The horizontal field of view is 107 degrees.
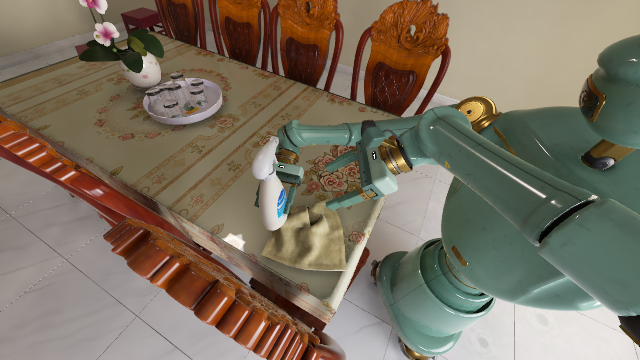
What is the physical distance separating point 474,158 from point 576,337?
180.7 centimetres

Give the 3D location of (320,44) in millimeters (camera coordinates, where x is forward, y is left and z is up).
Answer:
(1271, -3, 717)

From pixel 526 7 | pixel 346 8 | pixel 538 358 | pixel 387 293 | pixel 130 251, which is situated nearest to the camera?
pixel 130 251

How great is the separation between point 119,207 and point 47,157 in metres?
0.153

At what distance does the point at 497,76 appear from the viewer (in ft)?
7.590

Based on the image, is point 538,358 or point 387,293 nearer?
point 387,293

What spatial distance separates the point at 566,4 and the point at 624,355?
7.657ft

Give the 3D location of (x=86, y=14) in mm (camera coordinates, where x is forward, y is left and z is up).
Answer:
(3008, 2924, 2073)

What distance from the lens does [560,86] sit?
2.144 metres

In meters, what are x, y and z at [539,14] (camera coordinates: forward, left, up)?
(1.915, -1.750, 1.319)

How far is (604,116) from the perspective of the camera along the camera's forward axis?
32.5 cm

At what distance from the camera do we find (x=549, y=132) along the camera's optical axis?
1.501ft

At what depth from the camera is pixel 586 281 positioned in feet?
0.691

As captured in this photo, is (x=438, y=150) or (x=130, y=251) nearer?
(x=130, y=251)

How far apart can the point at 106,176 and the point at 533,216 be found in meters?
1.227

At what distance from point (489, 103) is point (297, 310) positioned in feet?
2.936

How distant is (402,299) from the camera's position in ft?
3.424

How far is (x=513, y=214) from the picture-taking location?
25.8 centimetres

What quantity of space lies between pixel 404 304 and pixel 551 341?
0.973m

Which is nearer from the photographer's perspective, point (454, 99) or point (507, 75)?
point (507, 75)

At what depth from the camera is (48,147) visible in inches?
18.21

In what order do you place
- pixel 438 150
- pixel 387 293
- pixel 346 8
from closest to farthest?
pixel 438 150 < pixel 387 293 < pixel 346 8

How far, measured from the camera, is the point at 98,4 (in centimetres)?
81.0
